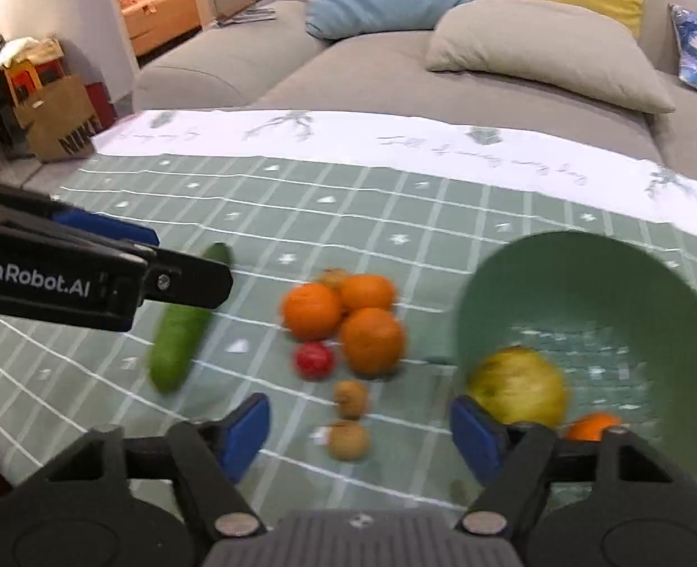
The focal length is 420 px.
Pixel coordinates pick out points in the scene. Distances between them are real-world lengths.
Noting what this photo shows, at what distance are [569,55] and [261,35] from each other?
2.171ft

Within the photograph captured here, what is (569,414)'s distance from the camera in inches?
10.28

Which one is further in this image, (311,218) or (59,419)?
(311,218)

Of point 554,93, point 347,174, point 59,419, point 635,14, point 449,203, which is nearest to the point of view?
point 59,419

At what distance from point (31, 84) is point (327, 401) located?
7.986 ft

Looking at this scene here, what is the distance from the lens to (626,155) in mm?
495

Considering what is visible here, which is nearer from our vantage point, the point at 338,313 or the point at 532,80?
the point at 338,313

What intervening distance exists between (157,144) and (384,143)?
1.254ft

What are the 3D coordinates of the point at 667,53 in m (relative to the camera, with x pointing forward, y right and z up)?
(0.770, 0.855, 0.642)

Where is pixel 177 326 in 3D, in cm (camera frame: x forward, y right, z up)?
(31.4, -13.5, -3.2)

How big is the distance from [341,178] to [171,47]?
348.8 centimetres

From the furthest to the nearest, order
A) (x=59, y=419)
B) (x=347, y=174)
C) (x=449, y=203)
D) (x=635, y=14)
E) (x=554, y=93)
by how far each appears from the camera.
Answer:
(x=635, y=14) → (x=554, y=93) → (x=347, y=174) → (x=449, y=203) → (x=59, y=419)

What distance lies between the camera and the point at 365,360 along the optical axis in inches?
11.24

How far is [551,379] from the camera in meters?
0.221

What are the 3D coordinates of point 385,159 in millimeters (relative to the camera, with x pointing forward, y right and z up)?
(503, 45, 152)

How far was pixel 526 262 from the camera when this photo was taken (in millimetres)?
277

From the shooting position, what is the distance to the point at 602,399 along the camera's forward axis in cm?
26.4

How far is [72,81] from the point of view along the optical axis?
1492 mm

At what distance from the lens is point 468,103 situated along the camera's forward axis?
59.6cm

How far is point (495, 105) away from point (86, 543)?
0.682 m

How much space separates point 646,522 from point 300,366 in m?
0.268

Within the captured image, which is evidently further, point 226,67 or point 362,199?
point 226,67

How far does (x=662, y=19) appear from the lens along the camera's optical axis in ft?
2.379
